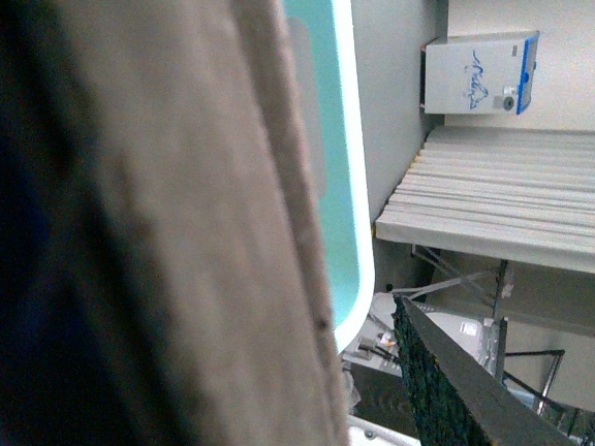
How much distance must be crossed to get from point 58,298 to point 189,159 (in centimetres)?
4.0

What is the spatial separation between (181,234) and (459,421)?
0.197ft

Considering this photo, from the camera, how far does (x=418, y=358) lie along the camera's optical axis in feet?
0.283

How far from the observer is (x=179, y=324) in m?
0.080

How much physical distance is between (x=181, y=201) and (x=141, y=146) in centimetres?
1.2

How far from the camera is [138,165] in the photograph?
0.249ft

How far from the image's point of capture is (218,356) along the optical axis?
8.4cm

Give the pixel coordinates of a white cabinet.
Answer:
(479,73)

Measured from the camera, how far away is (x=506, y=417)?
0.213 feet

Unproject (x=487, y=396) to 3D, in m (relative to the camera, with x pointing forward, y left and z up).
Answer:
(0.069, -0.032, -0.029)

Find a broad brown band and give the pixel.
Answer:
(181, 224)

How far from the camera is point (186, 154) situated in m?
0.079

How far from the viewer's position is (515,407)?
0.067 meters

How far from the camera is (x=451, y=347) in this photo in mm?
82

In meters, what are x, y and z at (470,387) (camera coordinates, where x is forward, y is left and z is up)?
(0.071, -0.030, -0.029)
